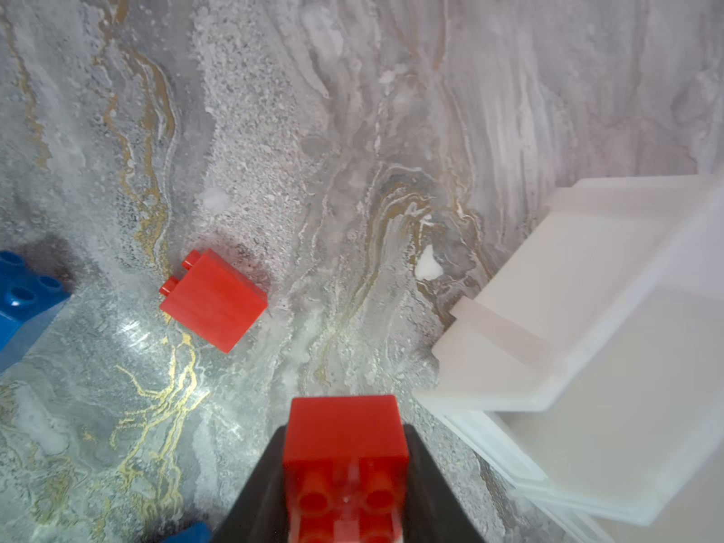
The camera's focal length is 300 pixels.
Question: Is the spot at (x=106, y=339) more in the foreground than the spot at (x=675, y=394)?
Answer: Yes.

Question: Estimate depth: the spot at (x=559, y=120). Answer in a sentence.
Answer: It's 7.8 inches away.

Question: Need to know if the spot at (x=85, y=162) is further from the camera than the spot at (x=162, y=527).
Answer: No.

